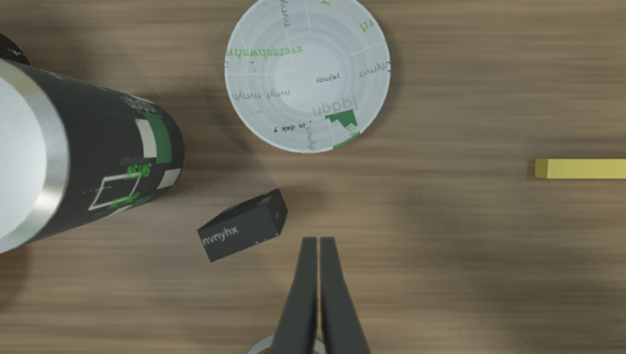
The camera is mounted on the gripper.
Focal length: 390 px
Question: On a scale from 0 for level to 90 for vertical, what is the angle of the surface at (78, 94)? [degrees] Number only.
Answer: 90

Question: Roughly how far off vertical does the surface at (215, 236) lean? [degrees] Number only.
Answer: 90

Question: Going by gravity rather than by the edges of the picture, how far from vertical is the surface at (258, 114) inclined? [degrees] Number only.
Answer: 42

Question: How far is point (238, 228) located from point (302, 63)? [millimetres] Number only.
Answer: 111

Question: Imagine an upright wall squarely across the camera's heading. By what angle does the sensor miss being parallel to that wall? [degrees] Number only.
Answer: 85

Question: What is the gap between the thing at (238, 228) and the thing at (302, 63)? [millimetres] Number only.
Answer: 25

